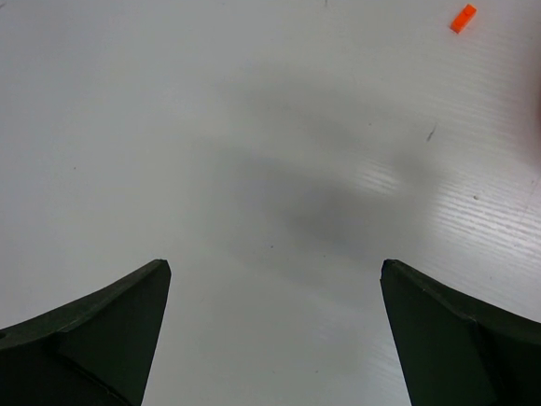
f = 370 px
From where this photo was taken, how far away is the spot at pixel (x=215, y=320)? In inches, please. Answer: about 14in
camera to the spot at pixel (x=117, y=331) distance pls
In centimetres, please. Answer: about 10cm
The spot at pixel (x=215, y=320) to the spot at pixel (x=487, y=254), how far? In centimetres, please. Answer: about 24cm
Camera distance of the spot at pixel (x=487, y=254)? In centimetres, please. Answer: about 27cm
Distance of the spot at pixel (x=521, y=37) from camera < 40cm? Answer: yes
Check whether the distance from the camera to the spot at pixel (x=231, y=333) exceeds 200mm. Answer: yes
